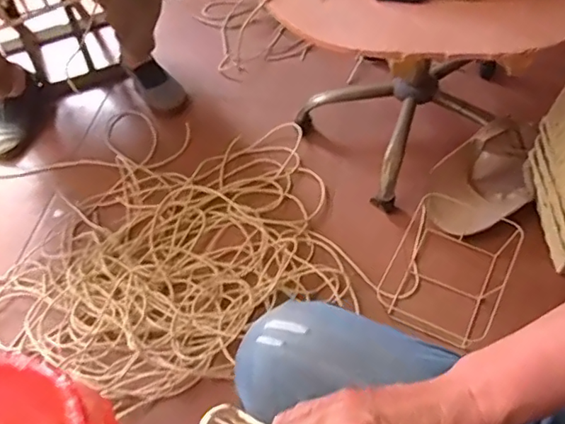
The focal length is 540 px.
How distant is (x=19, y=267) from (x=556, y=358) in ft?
3.272

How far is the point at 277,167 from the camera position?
1.147 meters

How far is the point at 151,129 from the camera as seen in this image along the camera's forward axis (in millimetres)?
1259

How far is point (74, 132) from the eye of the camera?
134.0 cm

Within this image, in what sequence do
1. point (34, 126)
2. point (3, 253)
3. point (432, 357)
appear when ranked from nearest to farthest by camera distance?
point (432, 357) < point (3, 253) < point (34, 126)

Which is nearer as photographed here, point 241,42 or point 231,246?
point 231,246

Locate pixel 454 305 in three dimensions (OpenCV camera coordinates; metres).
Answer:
(0.310, 0.166, 0.941)

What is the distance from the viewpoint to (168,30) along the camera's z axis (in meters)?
1.434

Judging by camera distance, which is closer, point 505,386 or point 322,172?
point 505,386

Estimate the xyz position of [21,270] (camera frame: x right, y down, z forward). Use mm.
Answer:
(-493, 111, 1067)

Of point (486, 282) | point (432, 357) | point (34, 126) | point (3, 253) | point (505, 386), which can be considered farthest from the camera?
point (34, 126)

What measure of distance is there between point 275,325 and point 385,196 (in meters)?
0.625

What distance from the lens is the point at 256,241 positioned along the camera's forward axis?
1042 millimetres

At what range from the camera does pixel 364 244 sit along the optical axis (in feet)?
3.337

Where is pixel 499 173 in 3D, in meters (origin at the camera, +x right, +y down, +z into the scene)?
(0.428, -0.077, 1.033)

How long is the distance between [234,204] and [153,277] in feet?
0.685

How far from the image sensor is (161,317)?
0.970 metres

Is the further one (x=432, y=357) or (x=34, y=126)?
(x=34, y=126)

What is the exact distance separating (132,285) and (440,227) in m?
0.583

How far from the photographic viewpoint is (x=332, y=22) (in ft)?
2.559

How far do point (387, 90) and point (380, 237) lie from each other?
0.306 metres

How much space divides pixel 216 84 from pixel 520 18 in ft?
2.525

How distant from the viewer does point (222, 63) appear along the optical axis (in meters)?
1.366
